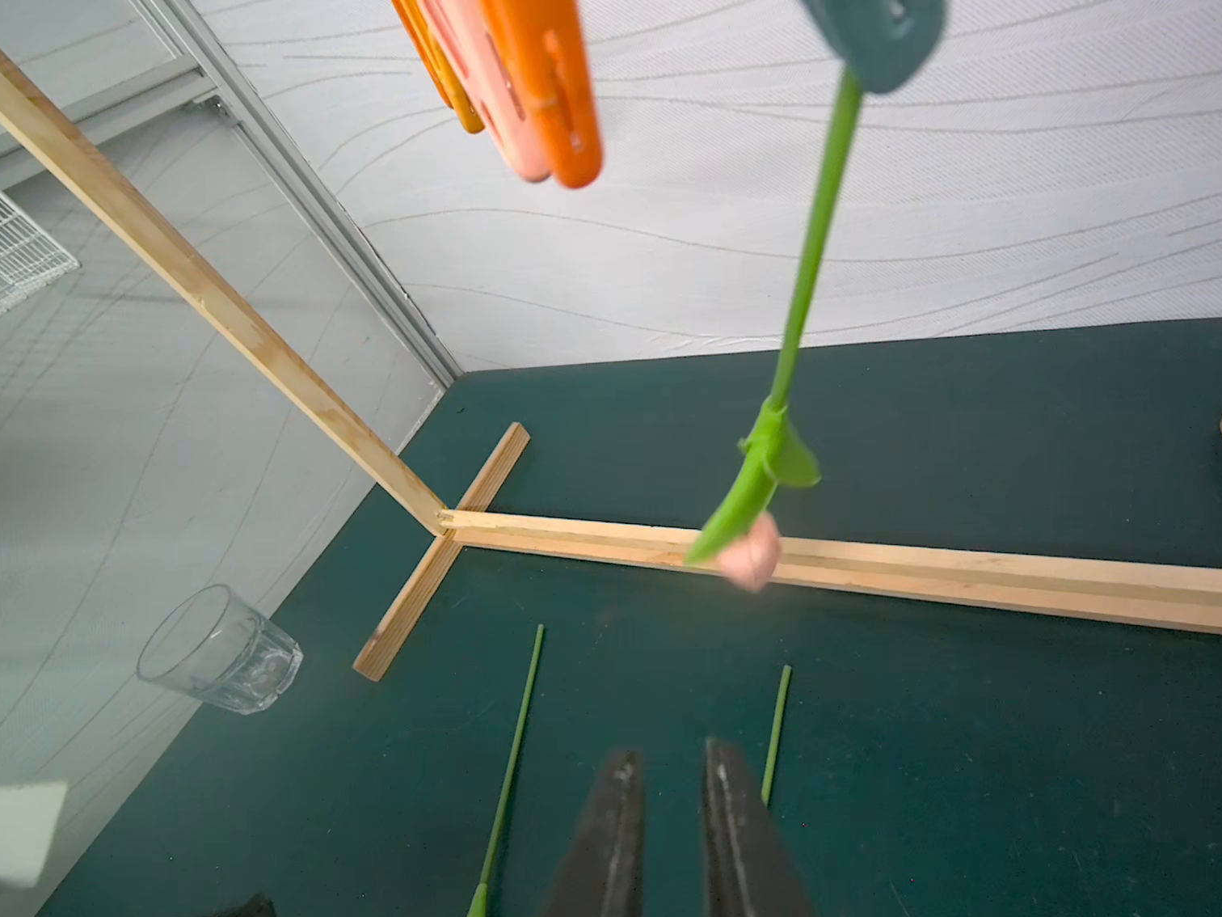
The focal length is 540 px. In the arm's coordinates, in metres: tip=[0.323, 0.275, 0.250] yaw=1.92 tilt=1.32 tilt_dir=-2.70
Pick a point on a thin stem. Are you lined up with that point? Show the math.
Thin stem: pixel (490, 857)
Where the gripper would land, going straight down: (663, 783)
Error right in the picture ≈ -0.198 m
Error up in the picture ≈ 0.065 m (measured in the arm's xy plane; from this camera angle, the point appears below the landing spot)
Picture right, in the arm's axes = (cos(yaw), sin(yaw)) = (cos(1.92), sin(1.92)) = (-0.342, 0.940)
Picture up, in the arm's axes = (-sin(yaw), cos(yaw)) = (-0.940, -0.342)
Move = error right · picture right + error up · picture up = -0.198 · (-0.342, 0.940) + 0.065 · (-0.940, -0.342) = (0.007, -0.208) m
Target = tip + move = (0.323, 0.275) + (0.007, -0.208) = (0.330, 0.067) m
Distance to move = √(0.007² + (-0.208)²) = 0.208 m
Lined up (within 0.02 m)? 0.208 ≥ 0.02, so no
